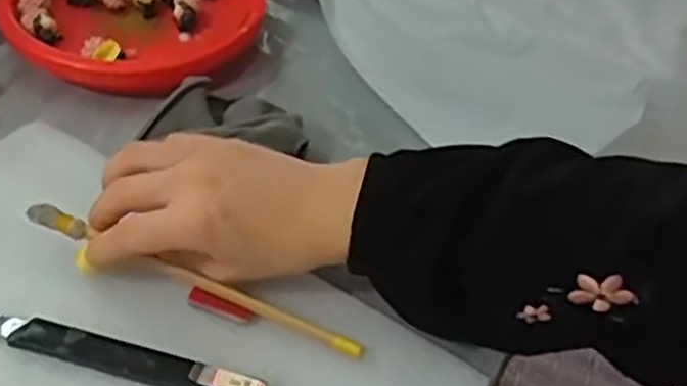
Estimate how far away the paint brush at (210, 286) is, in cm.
38.7
